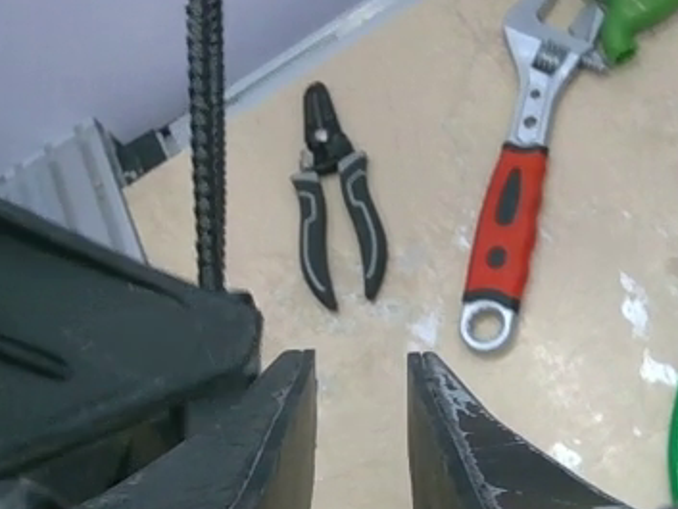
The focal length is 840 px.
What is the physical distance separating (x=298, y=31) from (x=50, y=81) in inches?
7.80

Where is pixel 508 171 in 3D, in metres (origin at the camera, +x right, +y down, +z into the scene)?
(0.104, -0.051, 0.509)

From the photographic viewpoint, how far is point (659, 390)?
439 millimetres

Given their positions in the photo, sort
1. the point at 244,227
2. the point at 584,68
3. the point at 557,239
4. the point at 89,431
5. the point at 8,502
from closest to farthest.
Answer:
the point at 8,502 → the point at 89,431 → the point at 557,239 → the point at 584,68 → the point at 244,227

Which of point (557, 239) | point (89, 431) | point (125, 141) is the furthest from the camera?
point (125, 141)

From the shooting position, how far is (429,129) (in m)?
0.560

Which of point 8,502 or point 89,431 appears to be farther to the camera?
point 89,431

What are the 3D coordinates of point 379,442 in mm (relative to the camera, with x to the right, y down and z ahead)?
(24, 109, 486)

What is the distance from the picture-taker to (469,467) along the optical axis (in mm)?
89

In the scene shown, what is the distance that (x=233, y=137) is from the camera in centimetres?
62.2

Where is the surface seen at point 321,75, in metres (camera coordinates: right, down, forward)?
(-0.012, -0.132, 0.615)

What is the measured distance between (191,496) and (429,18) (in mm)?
560

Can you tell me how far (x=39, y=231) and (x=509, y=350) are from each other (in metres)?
0.364

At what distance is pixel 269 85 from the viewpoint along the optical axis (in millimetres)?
657

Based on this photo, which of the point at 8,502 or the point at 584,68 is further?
the point at 584,68

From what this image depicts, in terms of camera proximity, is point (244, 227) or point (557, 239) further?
point (244, 227)

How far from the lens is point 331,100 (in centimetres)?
60.1

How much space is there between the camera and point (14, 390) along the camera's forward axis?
151 millimetres

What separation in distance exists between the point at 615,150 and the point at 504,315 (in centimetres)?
12.7

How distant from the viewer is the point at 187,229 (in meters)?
0.603

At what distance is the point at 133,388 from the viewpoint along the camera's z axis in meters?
0.156

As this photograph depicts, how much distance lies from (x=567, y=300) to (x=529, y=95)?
0.140 meters

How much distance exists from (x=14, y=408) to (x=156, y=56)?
53.8cm
